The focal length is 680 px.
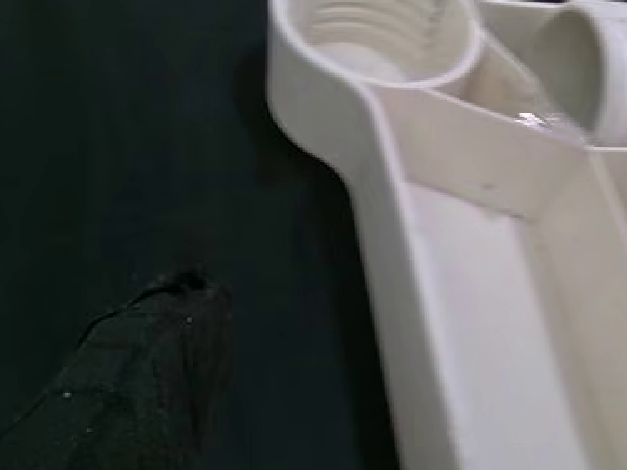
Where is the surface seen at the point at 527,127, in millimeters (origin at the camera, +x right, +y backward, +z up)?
(59, -180, 29)

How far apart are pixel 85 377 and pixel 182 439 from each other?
0.060 ft

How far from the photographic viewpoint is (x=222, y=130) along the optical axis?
0.181m

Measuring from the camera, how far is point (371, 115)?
0.164 meters

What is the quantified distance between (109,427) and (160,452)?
1.3 cm

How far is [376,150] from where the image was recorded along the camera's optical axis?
0.538ft

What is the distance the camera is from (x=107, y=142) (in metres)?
0.173

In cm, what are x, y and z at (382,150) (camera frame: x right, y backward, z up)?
(1.7, -16.1, 2.0)

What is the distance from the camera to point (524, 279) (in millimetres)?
179

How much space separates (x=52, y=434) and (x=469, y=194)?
14.4 centimetres

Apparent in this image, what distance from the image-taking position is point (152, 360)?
7.7cm

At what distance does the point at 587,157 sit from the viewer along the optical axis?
0.182 metres

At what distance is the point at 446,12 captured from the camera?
205mm

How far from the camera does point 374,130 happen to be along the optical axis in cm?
16.4

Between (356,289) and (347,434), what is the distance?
0.036 meters

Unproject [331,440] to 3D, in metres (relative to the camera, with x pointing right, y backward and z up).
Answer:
(0.004, -0.142, -0.043)

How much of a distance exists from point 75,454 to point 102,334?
0.020 metres
